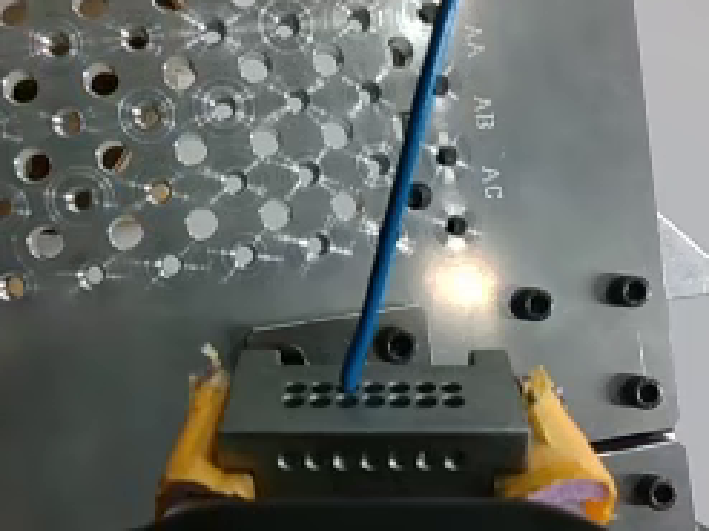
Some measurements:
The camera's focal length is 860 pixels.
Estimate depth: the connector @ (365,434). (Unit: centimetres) 11.0
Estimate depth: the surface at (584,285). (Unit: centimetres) 25.2
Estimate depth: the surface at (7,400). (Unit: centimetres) 22.3
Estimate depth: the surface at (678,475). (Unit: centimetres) 25.7
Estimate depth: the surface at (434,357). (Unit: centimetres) 24.4
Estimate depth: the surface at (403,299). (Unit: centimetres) 24.2
